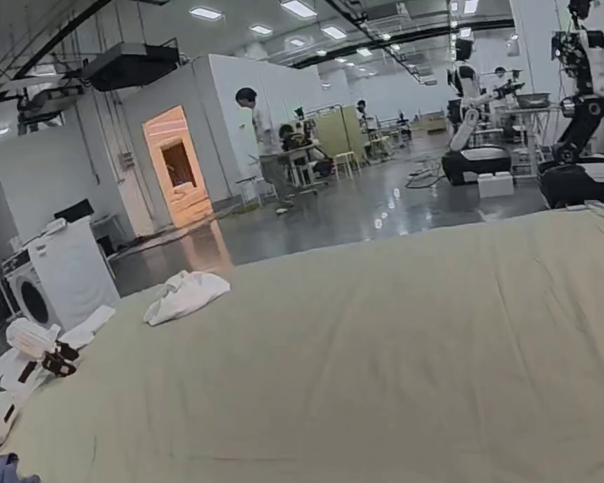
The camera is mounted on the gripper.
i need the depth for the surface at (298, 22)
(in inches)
The depth is 288 inches.
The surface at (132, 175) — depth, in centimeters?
I'd estimate 786 centimeters.
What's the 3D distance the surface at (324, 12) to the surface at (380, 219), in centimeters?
My estimate is 562 centimeters.
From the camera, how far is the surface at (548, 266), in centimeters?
I'd estimate 62 centimeters.
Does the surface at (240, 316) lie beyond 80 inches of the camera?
No
